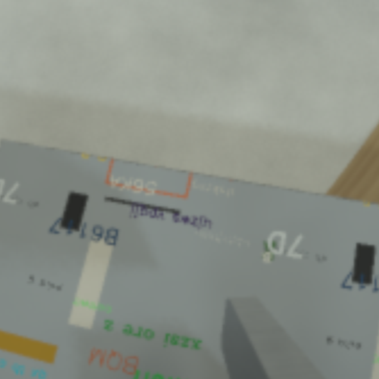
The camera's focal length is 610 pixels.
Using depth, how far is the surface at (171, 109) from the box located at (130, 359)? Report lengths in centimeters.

Somewhere around 9.0 centimeters.

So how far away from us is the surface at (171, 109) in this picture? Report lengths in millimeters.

About 203 millimeters from the camera.

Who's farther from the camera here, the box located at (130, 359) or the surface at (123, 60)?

The surface at (123, 60) sits farther back.

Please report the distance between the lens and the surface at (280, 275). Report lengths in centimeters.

The surface at (280, 275) sits about 15.1 centimeters away.

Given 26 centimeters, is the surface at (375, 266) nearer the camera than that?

yes

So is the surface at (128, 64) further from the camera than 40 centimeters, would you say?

no

